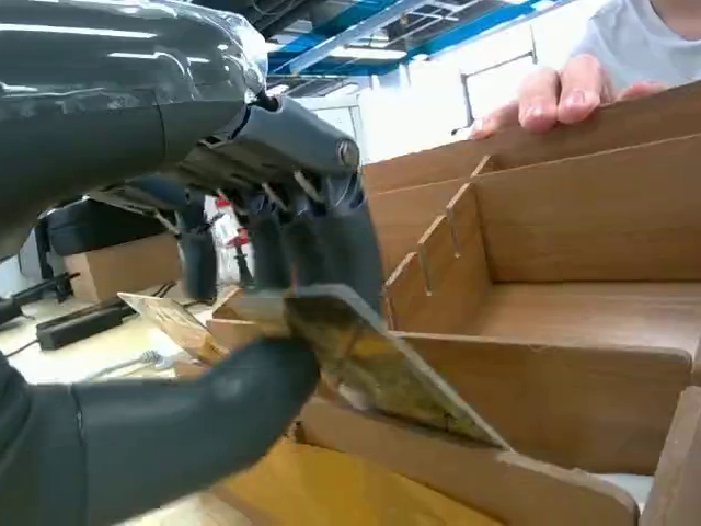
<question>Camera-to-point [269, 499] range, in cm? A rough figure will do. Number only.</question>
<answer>18</answer>
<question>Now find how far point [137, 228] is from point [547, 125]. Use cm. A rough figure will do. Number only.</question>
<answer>100</answer>
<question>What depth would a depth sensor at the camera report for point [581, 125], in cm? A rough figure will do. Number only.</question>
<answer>21</answer>
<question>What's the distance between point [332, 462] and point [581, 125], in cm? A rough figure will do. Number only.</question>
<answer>17</answer>
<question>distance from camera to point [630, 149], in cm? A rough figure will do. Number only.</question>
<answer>18</answer>
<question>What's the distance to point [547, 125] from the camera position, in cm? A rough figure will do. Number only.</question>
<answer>21</answer>
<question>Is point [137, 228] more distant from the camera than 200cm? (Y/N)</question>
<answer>N</answer>
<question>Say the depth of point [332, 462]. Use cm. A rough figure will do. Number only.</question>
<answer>15</answer>
